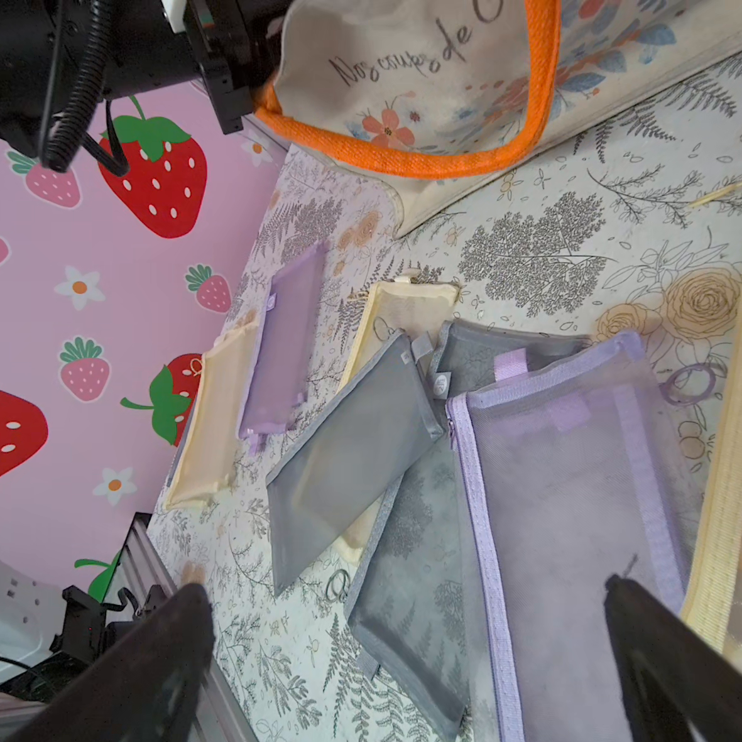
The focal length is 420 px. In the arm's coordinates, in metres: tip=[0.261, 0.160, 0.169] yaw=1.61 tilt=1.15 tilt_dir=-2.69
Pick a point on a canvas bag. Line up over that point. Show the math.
Canvas bag: at (428, 92)
Going straight down, the gripper lands at: (643, 626)
Error right in the image: about -0.009 m
Error up in the image: about 0.240 m
Image right, in the arm's axes = (cos(yaw), sin(yaw)) = (cos(1.61), sin(1.61)) = (-0.039, 0.999)
Image up, in the arm's axes = (-sin(yaw), cos(yaw)) = (-0.999, -0.039)
Move = error right * image right + error up * image up = -0.009 * (-0.039, 0.999) + 0.240 * (-0.999, -0.039) = (-0.239, -0.018) m
New position = tip + move = (0.261, 0.160) + (-0.239, -0.018) = (0.022, 0.142) m
Length of the move = sqrt((-0.239)^2 + (-0.018)^2) = 0.240 m
Already lined up (within 0.02 m)? 0.240 >= 0.02, so no
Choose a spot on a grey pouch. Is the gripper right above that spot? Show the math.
Grey pouch: at (377, 428)
Going straight down, the gripper lands at: (643, 626)
Error right in the image: about -0.181 m
Error up in the image: about 0.143 m
Image right, in the arm's axes = (cos(yaw), sin(yaw)) = (cos(1.61), sin(1.61)) = (-0.039, 0.999)
Image up, in the arm's axes = (-sin(yaw), cos(yaw)) = (-0.999, -0.039)
Move = error right * image right + error up * image up = -0.181 * (-0.039, 0.999) + 0.143 * (-0.999, -0.039) = (-0.136, -0.186) m
New position = tip + move = (0.261, 0.160) + (-0.136, -0.186) = (0.125, -0.026) m
Length of the move = sqrt((-0.136)^2 + (-0.186)^2) = 0.230 m
Lined up (within 0.02 m)? 0.230 >= 0.02, so no
